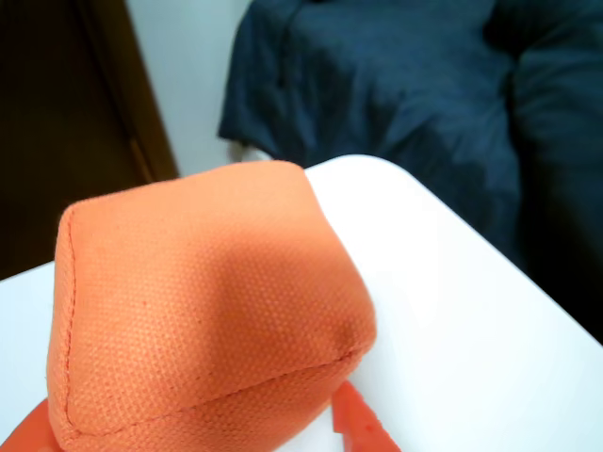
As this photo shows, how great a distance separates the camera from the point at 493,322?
0.449 ft

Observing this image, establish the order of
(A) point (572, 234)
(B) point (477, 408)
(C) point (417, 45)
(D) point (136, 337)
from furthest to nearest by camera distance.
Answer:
(C) point (417, 45) → (A) point (572, 234) → (B) point (477, 408) → (D) point (136, 337)

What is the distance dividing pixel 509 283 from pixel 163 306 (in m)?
0.144

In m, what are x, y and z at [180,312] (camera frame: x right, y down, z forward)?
(-0.029, 0.020, 0.079)

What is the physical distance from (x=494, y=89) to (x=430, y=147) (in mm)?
106

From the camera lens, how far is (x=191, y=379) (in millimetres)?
75

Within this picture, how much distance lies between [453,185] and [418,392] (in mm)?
260

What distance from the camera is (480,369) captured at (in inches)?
4.97

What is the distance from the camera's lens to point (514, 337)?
13.4 centimetres

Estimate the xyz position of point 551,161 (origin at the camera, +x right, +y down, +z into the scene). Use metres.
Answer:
(0.202, -0.056, 0.262)

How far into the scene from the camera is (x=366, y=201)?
0.165 metres

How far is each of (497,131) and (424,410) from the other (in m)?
0.296

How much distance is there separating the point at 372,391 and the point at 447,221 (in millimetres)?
90

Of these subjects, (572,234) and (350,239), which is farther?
(572,234)

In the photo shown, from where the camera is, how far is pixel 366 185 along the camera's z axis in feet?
0.561

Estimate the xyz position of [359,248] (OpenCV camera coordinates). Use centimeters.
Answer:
(2.7, 0.8, 15.0)

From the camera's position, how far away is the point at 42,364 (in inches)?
4.46

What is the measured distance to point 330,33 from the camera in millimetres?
436

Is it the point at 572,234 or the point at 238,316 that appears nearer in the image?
the point at 238,316

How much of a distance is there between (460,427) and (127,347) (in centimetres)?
11.2

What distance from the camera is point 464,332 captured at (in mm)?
133

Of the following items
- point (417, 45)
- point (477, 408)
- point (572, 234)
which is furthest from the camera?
point (417, 45)
